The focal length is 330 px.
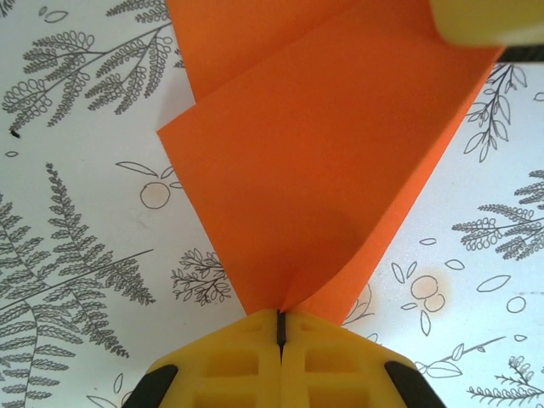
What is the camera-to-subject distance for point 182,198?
97mm

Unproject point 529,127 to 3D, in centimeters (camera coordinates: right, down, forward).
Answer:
(7.8, -2.3, 10.0)

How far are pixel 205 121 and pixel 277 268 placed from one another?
0.154 feet

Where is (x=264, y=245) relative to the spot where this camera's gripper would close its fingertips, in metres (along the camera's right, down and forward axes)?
(-0.005, -0.022, 0.003)

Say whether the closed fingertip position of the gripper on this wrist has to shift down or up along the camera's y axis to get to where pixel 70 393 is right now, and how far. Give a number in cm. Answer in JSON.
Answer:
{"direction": "down", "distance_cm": 2.4}

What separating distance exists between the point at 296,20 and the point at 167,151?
0.051 m

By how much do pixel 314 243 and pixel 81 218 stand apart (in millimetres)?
68

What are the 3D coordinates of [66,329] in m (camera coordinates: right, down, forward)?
(-0.063, 0.038, 0.099)

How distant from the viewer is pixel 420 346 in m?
0.107

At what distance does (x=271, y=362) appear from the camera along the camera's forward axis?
0.064m

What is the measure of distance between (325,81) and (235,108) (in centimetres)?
2.6

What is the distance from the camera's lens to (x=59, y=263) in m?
0.097

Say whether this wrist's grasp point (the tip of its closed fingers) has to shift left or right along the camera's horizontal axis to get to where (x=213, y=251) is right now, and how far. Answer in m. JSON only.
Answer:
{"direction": "left", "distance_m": 0.020}

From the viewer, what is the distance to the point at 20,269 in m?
0.096

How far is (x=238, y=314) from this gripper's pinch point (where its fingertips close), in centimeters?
1.6

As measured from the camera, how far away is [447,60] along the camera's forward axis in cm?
9.1

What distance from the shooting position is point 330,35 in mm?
90

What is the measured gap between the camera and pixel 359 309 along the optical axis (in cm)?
10.4

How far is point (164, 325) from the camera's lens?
0.101 meters

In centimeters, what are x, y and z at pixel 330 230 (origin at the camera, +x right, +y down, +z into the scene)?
(1.6, 0.8, 9.7)

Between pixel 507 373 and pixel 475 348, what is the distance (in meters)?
0.015

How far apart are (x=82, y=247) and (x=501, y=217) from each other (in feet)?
0.422
